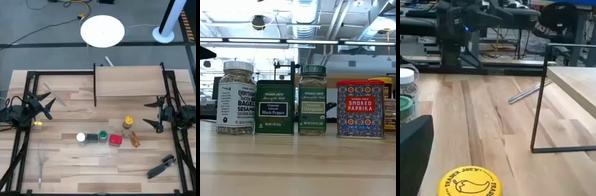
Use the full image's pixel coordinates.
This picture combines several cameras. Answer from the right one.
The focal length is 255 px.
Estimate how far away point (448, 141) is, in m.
0.43
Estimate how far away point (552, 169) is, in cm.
38.5
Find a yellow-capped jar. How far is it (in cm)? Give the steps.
Position in the image: (470, 194)
Opposite edges: (437, 193), (502, 193)
Size in pixels = 502 - 437 = 65 px
Actual size ≈ 4.7 cm
Depth = focal length * actual size / size in pixels = 255 * 4.7 / 65 = 18.4 cm
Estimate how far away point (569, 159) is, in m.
0.41
